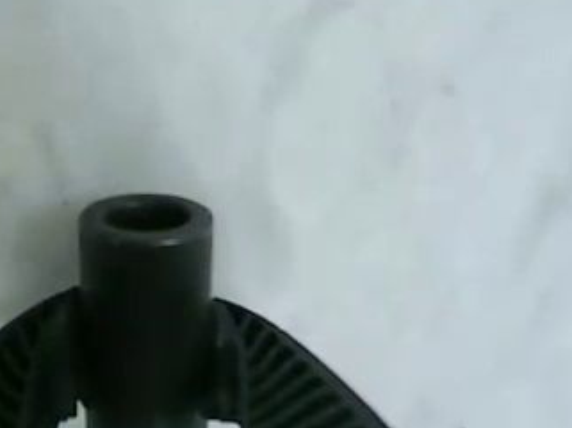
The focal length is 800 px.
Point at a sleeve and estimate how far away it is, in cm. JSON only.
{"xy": [147, 255], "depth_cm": 11.7}
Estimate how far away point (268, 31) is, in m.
0.137
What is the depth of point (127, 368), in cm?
12.3
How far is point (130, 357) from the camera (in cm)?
12.2
